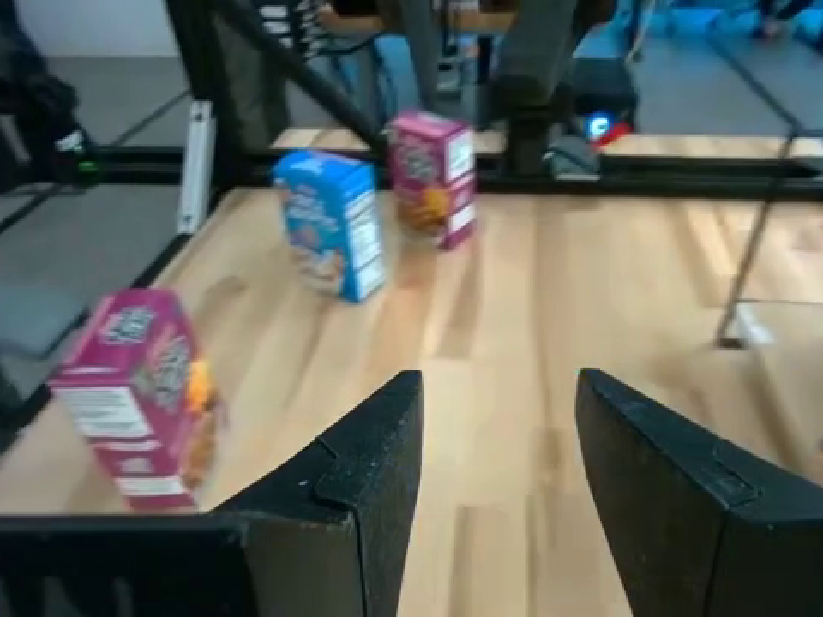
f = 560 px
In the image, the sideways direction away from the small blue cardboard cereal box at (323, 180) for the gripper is right.
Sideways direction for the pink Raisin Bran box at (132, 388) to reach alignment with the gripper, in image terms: right.
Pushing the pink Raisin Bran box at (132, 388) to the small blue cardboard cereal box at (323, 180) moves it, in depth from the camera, farther
